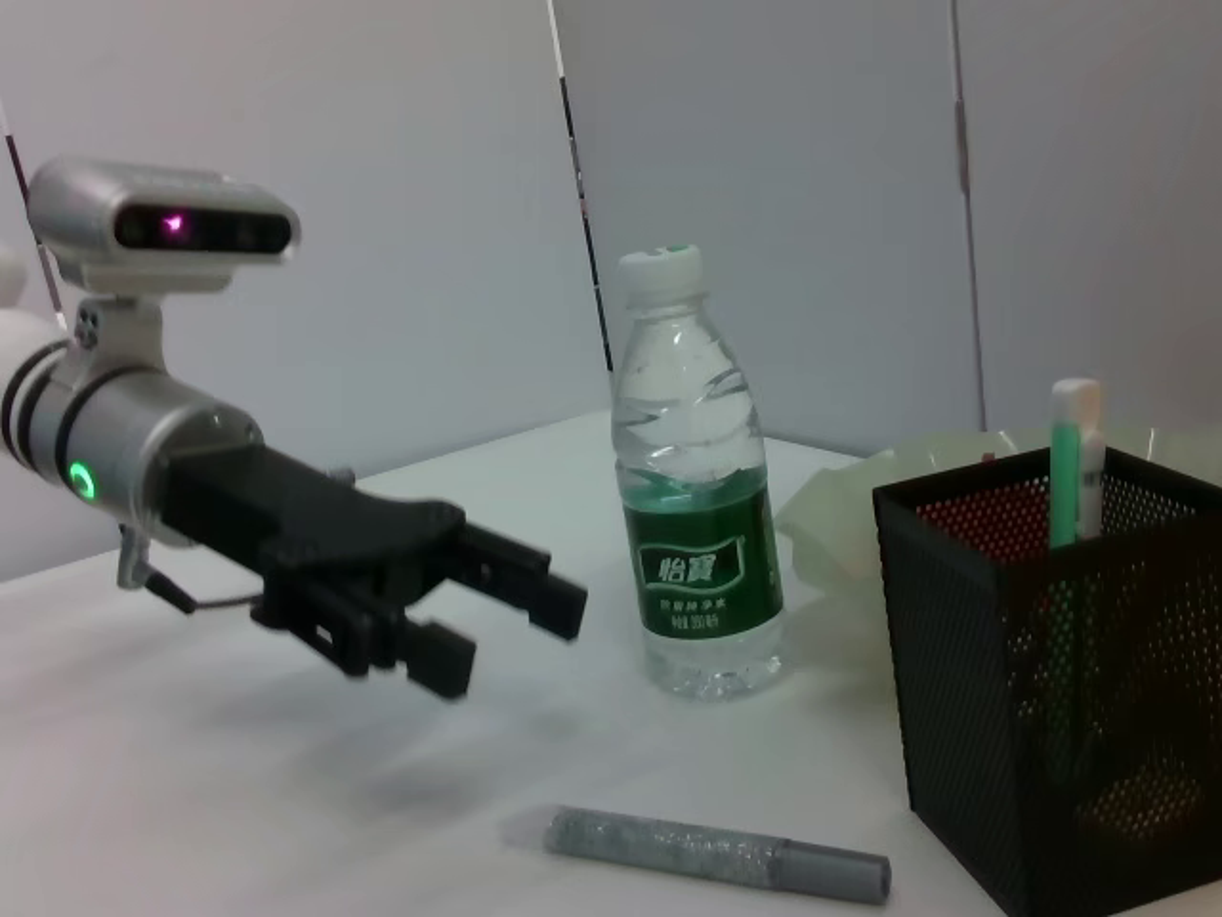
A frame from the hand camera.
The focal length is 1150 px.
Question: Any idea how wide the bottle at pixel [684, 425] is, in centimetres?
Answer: 5.8cm

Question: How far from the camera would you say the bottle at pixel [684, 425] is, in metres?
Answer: 0.441m

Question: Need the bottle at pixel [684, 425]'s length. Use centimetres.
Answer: 18.1cm

